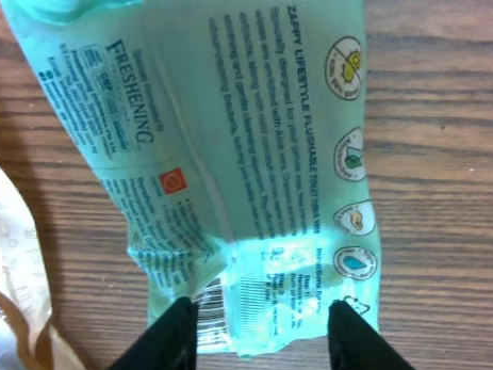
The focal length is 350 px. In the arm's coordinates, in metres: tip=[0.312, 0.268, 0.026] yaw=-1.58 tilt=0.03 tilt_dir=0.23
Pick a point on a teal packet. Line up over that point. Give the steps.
Teal packet: at (204, 90)
Spot straight below the gripper: (272, 252)
Gap right in the picture ≈ -0.017 m
Gap up in the picture ≈ 0.059 m
Picture right, in the arm's axes = (cos(yaw), sin(yaw)) = (cos(-1.58), sin(-1.58)) = (-0.009, -1.000)
Picture up, in the arm's axes = (-sin(yaw), cos(yaw)) = (1.000, -0.009)
Move = gap right × picture right + gap up × picture up = -0.017 × (-0.009, -1.000) + 0.059 × (1.000, -0.009) = (0.059, 0.016) m
New position = tip + move = (0.312, 0.268) + (0.059, 0.016) = (0.371, 0.284) m
Distance to move = √(0.059² + 0.016²) = 0.061 m
Lined up already (within 0.02 m)? 0.061 ≥ 0.02, so no
